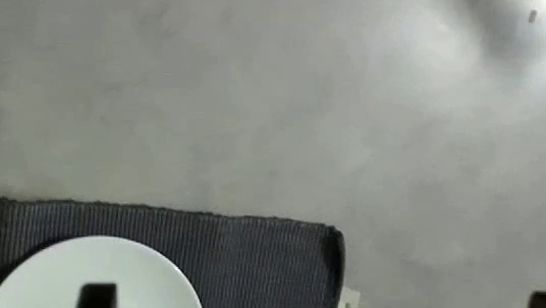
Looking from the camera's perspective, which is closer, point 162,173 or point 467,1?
point 162,173

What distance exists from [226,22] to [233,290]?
164mm

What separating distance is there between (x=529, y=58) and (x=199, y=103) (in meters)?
0.226

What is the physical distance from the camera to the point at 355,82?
1.571 feet

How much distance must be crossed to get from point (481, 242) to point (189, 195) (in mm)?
214

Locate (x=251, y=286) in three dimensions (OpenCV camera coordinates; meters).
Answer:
(-0.014, 0.084, 0.474)

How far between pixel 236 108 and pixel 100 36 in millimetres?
91

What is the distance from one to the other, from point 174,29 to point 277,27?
0.063 metres

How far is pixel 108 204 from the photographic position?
433 millimetres

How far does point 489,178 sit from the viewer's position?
20.75 inches

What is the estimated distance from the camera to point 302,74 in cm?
46.5

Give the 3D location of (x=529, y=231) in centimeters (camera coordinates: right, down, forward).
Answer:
(17.8, 5.5, 54.6)

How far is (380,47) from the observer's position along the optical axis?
481 mm

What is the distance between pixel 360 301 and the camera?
1.659ft

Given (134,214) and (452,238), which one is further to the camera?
(452,238)

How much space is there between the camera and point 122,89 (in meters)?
0.427

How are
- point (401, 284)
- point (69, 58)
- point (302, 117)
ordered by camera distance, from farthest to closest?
1. point (401, 284)
2. point (302, 117)
3. point (69, 58)

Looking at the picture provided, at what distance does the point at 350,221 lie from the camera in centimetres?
49.4

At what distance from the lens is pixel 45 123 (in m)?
0.414

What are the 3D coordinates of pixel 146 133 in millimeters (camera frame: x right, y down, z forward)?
(-75, -12, 436)

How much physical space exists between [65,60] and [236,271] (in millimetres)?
166

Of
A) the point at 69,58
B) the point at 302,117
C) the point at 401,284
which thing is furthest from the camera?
the point at 401,284

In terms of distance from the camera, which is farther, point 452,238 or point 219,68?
point 452,238
